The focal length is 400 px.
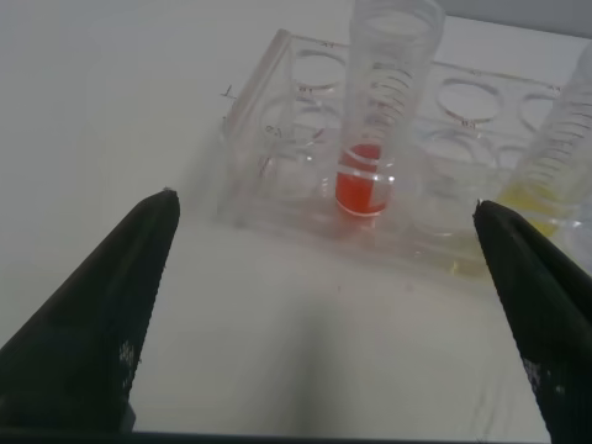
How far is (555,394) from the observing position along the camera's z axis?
0.270 ft

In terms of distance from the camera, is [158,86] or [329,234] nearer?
[329,234]

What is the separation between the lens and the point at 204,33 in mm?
343

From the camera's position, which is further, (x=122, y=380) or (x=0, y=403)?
(x=122, y=380)

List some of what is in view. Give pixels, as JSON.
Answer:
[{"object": "yellow-liquid tube", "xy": [572, 173]}, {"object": "clear tube rack", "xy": [270, 185]}]

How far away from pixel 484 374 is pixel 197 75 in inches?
10.87

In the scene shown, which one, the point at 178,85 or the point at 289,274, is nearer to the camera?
the point at 289,274

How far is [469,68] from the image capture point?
310mm

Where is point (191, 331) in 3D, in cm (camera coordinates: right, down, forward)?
(-5.2, 5.4, 19.7)

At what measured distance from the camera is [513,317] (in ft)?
0.325

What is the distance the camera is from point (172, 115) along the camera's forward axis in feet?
0.936

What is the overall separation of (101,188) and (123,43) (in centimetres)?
15.7

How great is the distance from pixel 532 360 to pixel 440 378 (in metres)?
0.102

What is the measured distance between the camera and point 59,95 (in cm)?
29.9

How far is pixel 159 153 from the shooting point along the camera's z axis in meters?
0.265

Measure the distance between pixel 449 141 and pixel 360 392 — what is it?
0.169 metres

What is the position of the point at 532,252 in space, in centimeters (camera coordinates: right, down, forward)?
(5.7, 0.7, 9.6)

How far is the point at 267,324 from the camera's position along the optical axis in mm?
199
